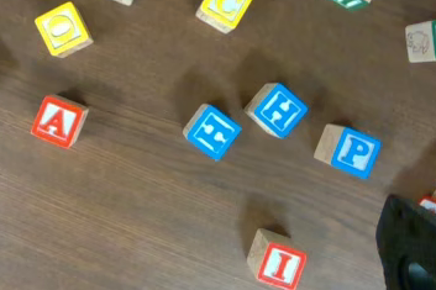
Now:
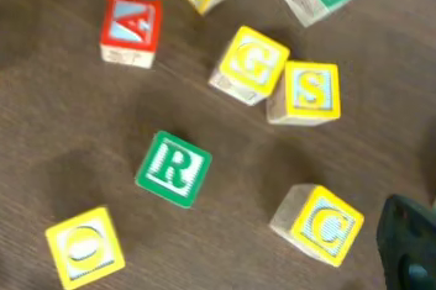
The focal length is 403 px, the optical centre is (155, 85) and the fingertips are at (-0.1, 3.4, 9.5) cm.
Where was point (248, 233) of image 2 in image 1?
[181, 22]
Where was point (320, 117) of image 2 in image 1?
out of view
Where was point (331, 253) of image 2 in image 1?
[230, 20]
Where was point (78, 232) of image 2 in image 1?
[56, 19]
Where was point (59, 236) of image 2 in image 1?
[44, 22]
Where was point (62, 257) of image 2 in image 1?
[48, 35]
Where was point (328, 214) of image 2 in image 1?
out of view
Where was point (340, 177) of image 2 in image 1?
out of view
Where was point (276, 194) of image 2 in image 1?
out of view
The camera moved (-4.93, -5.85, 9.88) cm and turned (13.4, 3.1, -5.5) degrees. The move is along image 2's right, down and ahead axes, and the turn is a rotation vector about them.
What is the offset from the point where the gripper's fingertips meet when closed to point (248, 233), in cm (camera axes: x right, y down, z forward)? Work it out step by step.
Match in image 1: (181, 22)
Lens distortion: small
Without the rotation = (181, 22) rotated by (-13.4, -3.1, 5.5) degrees = (160, 118)
Shift in y = 118 − 233 = -115 px
Pixels from centre = 118 − 85 = 33 px
Depth = (focal length × move down − pixels from centre × move ahead) / shift = (403 × (-5.85) − 33 × 9.88) / (-115) = (-2357.55 − 326.04) / (-115) = -2683.59 / (-115) = 23.3 cm
Right of the camera = (x − centre x) × depth / focal length = (248 − 155) × 23.3 / 403 = 5.4 cm
Down from the camera = (y − centre y) × depth / focal length = (233 − 85) × 23.3 / 403 = 8.6 cm
Offset = (right, down, depth) − fingertips = (5.4, 8.6, 23.3) − (-0.1, 3.4, 9.5) = (5.5, 5.2, 13.8) cm
Between the fingers? no
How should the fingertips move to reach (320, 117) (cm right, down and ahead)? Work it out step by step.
Match in image 1: out of view, so can't triangulate
Depth ≈ 21.7 cm
Right of the camera = (x − centre x) × depth / focal length = (320 − 155) × 21.7 / 403 = 8.9 cm
Down from the camera = (y − centre y) × depth / focal length = (117 − 85) × 21.7 / 403 = 1.7 cm
Offset = (right, down, depth) − fingertips = (8.9, 1.7, 21.7) − (-0.1, 3.4, 9.5) = (9.0, -1.7, 12.2) cm
Between the fingers? no
